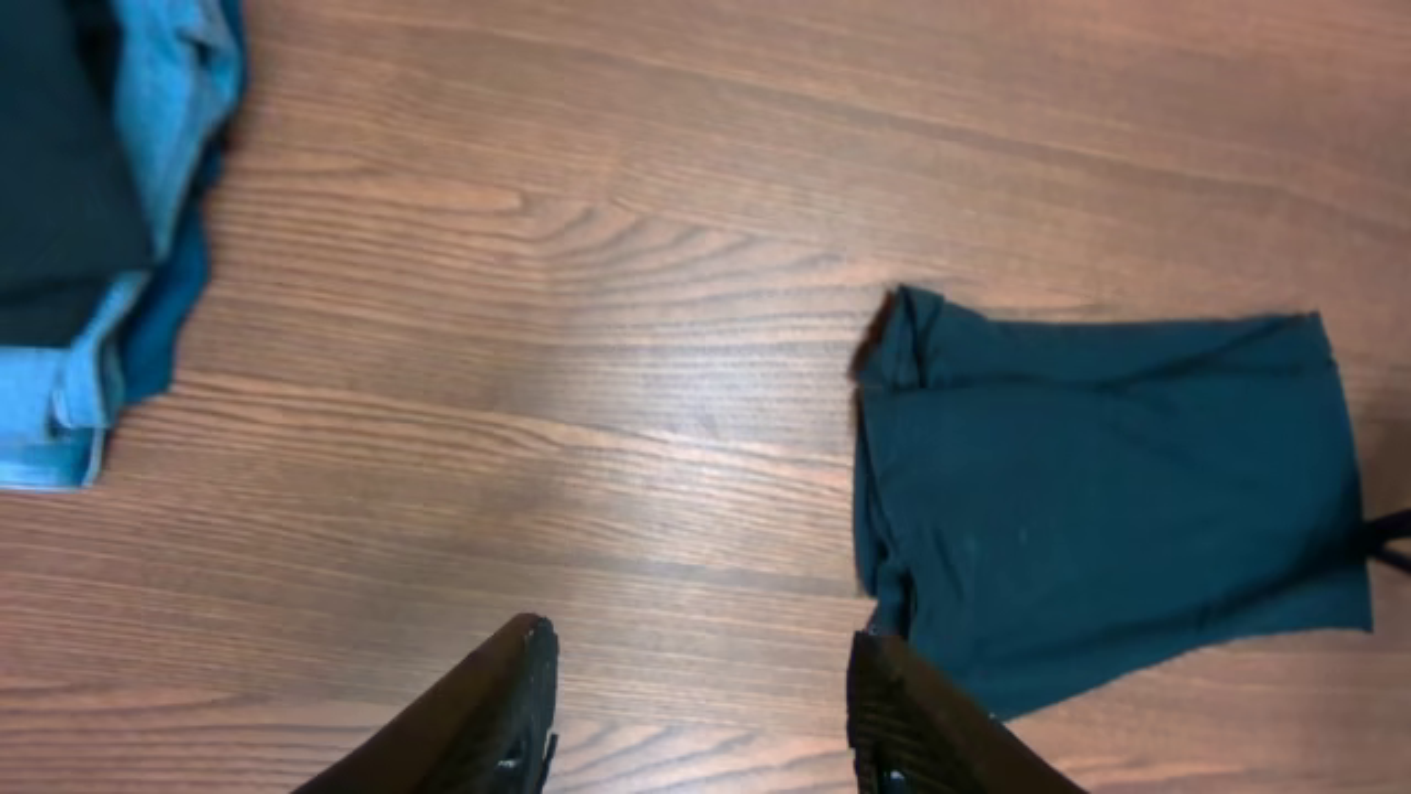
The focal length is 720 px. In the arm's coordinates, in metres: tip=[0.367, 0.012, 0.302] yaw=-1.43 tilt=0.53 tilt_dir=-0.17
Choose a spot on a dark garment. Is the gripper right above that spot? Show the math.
Dark garment: at (71, 210)
Going straight down, the gripper lands at: (606, 485)
Offset right in the image ≈ -0.207 m
Offset up in the image ≈ 0.109 m
Image right, in the arm's axes = (cos(yaw), sin(yaw)) = (cos(-1.43), sin(-1.43)) = (0.140, -0.990)
Image up, in the arm's axes = (-sin(yaw), cos(yaw)) = (0.990, 0.140)
Move = offset right × image right + offset up × image up = -0.207 × (0.140, -0.990) + 0.109 × (0.990, 0.140) = (0.079, 0.220) m
Target = tip + move = (0.367, 0.012) + (0.079, 0.220) = (0.446, 0.232) m
Length of the move = √(0.079² + 0.220²) = 0.234 m
Lined up (within 0.02 m)? 0.234 ≥ 0.02, so no
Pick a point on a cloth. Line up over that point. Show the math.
Cloth: at (1110, 506)
Going straight down, the gripper lands at: (606, 485)
Offset right in the image ≈ 0.306 m
Offset up in the image ≈ -0.012 m
Image right, in the arm's axes = (cos(yaw), sin(yaw)) = (cos(-1.43), sin(-1.43)) = (0.140, -0.990)
Image up, in the arm's axes = (-sin(yaw), cos(yaw)) = (0.990, 0.140)
Move = offset right × image right + offset up × image up = 0.306 × (0.140, -0.990) + (-0.012) × (0.990, 0.140) = (0.031, -0.305) m
Target = tip + move = (0.367, 0.012) + (0.031, -0.305) = (0.398, -0.293) m
Length of the move = √(0.031² + (-0.305)²) = 0.307 m
Lined up before the move (within 0.02 m)? 0.307 ≥ 0.02, so no
